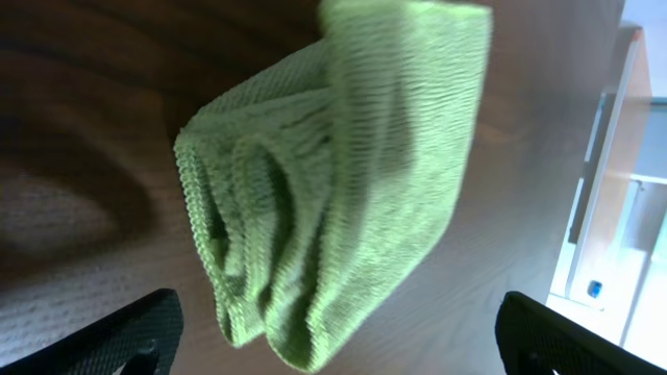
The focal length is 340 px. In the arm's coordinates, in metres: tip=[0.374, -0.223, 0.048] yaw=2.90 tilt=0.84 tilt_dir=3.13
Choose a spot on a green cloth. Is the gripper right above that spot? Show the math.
Green cloth: pixel (323, 152)
Where the gripper would land: (300, 289)
Offset right in the picture ≈ 0.003 m
Offset up in the picture ≈ 0.043 m
Picture right, in the arm's axes = (cos(yaw), sin(yaw)) = (cos(2.90), sin(2.90)) = (-0.971, 0.239)
Picture up, in the arm's axes = (-sin(yaw), cos(yaw)) = (-0.239, -0.971)
Move = offset right × picture right + offset up × picture up = 0.003 × (-0.971, 0.239) + 0.043 × (-0.239, -0.971) = (-0.013, -0.041) m
Goal = tip + move = (0.374, -0.223) + (-0.013, -0.041) = (0.361, -0.264) m
Distance to move = √((-0.013)² + (-0.041)²) = 0.043 m
Lined up (within 0.02 m)? 0.043 ≥ 0.02, so no
